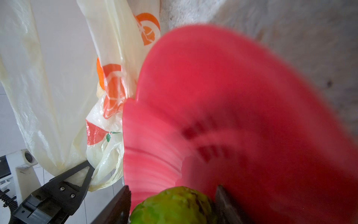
fingertip move to the plastic bag @ [48, 87]	Left 0.21 metres, up 0.04 metres, forward 0.14 metres
